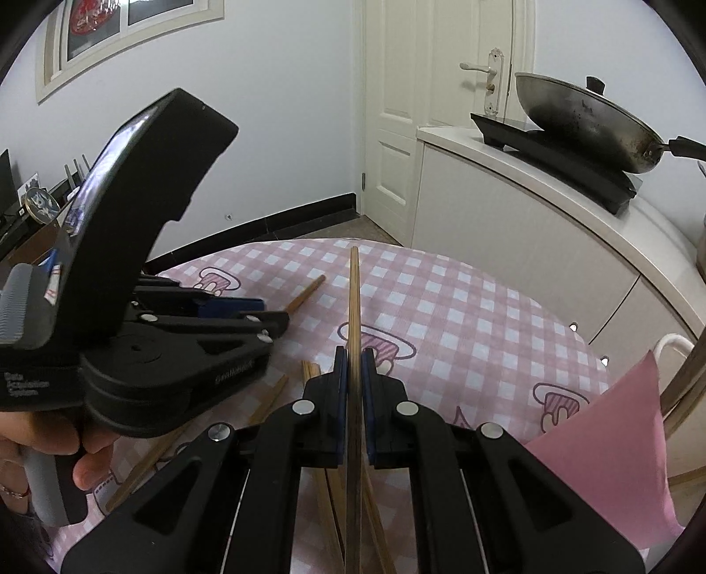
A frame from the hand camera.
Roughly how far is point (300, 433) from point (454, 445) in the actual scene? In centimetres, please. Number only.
4.4
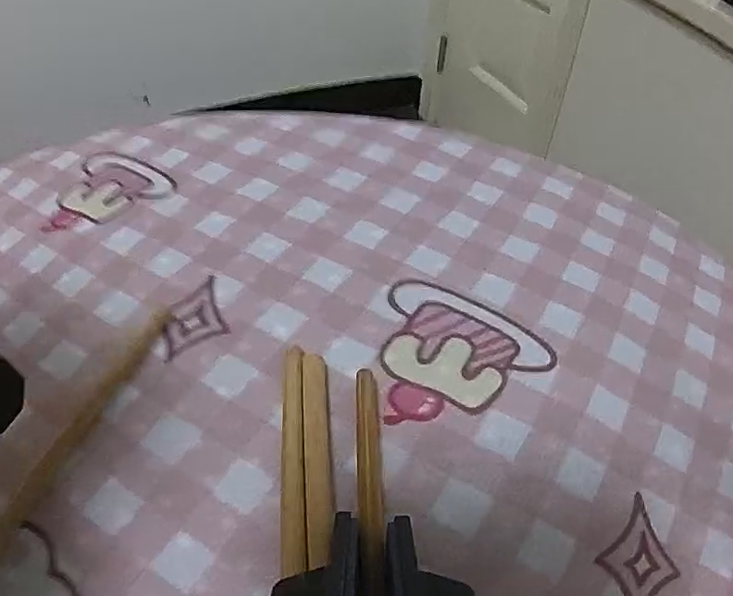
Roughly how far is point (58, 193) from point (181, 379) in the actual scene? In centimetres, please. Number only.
11.8
